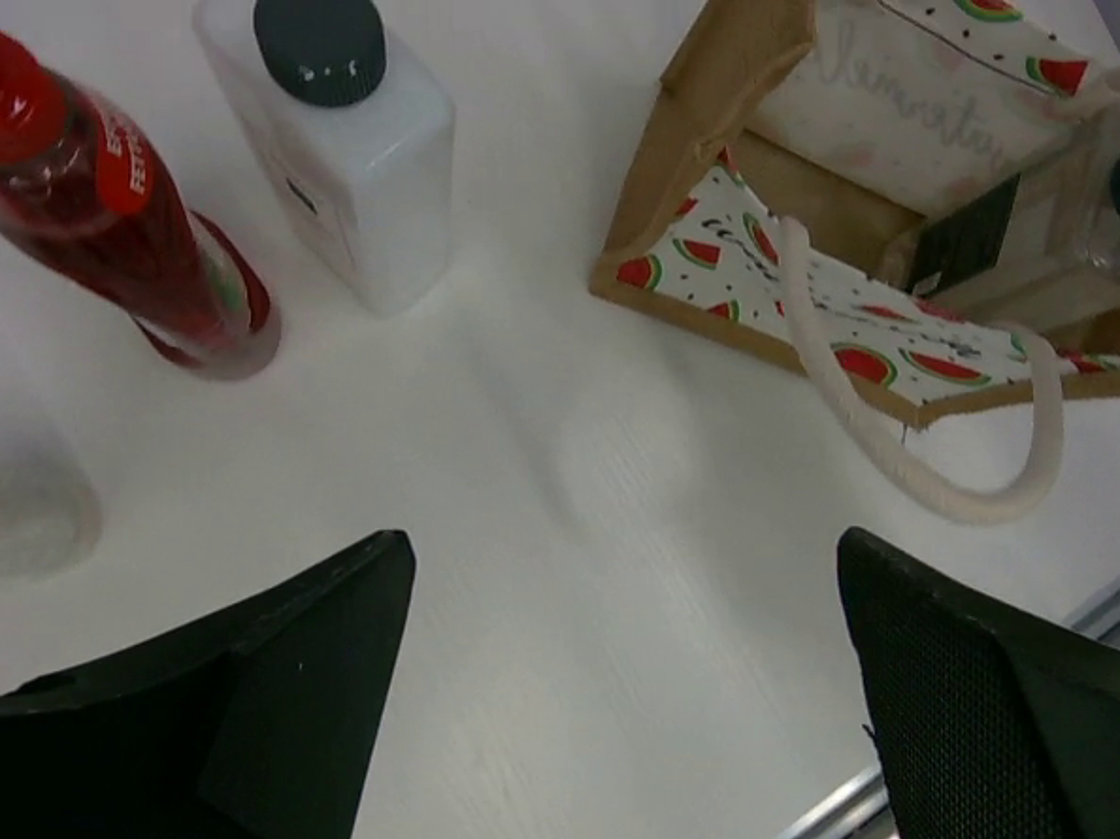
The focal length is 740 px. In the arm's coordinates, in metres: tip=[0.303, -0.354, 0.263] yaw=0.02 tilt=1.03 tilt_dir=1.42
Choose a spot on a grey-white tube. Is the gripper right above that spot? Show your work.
Grey-white tube: at (38, 498)
Spot straight below the gripper: (503, 553)
Offset right in the image ≈ -0.213 m
Offset up in the image ≈ 0.025 m
Image right, in the arm's axes = (cos(yaw), sin(yaw)) = (cos(0.02), sin(0.02)) = (1.000, 0.020)
Image up, in the arm's axes = (-sin(yaw), cos(yaw)) = (-0.020, 1.000)
Move = offset right × image right + offset up × image up = -0.213 × (1.000, 0.020) + 0.025 × (-0.020, 1.000) = (-0.213, 0.021) m
New position = tip + move = (0.303, -0.354) + (-0.213, 0.021) = (0.090, -0.333) m
Distance to move = √((-0.213)² + 0.021²) = 0.214 m
Lined up (within 0.02 m)? 0.214 ≥ 0.02, so no
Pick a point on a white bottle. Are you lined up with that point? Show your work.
White bottle: at (351, 161)
Spot straight below the gripper: (503, 553)
Offset right in the image ≈ -0.064 m
Offset up in the image ≈ 0.117 m
Image right, in the arm's axes = (cos(yaw), sin(yaw)) = (cos(0.02), sin(0.02)) = (1.000, 0.020)
Image up, in the arm's axes = (-sin(yaw), cos(yaw)) = (-0.020, 1.000)
Move = offset right × image right + offset up × image up = -0.064 × (1.000, 0.020) + 0.117 × (-0.020, 1.000) = (-0.066, 0.116) m
New position = tip + move = (0.303, -0.354) + (-0.066, 0.116) = (0.237, -0.238) m
Distance to move = √((-0.066)² + 0.116²) = 0.133 m
Lined up (within 0.02 m)? 0.133 ≥ 0.02, so no
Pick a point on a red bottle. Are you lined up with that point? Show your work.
Red bottle: at (132, 227)
Spot straight below the gripper: (503, 553)
Offset right in the image ≈ -0.125 m
Offset up in the image ≈ 0.095 m
Image right, in the arm's axes = (cos(yaw), sin(yaw)) = (cos(0.02), sin(0.02)) = (1.000, 0.020)
Image up, in the arm's axes = (-sin(yaw), cos(yaw)) = (-0.020, 1.000)
Move = offset right × image right + offset up × image up = -0.125 × (1.000, 0.020) + 0.095 × (-0.020, 1.000) = (-0.127, 0.092) m
New position = tip + move = (0.303, -0.354) + (-0.127, 0.092) = (0.176, -0.262) m
Distance to move = √((-0.127)² + 0.092²) = 0.157 m
Lined up (within 0.02 m)? 0.157 ≥ 0.02, so no
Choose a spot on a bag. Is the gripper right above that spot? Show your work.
Bag: at (887, 227)
Spot straight below the gripper: (503, 553)
Offset right in the image ≈ 0.229 m
Offset up in the image ≈ 0.196 m
Image right, in the arm's axes = (cos(yaw), sin(yaw)) = (cos(0.02), sin(0.02)) = (1.000, 0.020)
Image up, in the arm's axes = (-sin(yaw), cos(yaw)) = (-0.020, 1.000)
Move = offset right × image right + offset up × image up = 0.229 × (1.000, 0.020) + 0.196 × (-0.020, 1.000) = (0.225, 0.201) m
New position = tip + move = (0.303, -0.354) + (0.225, 0.201) = (0.528, -0.153) m
Distance to move = √(0.225² + 0.201²) = 0.302 m
Lined up (within 0.02 m)? 0.302 ≥ 0.02, so no
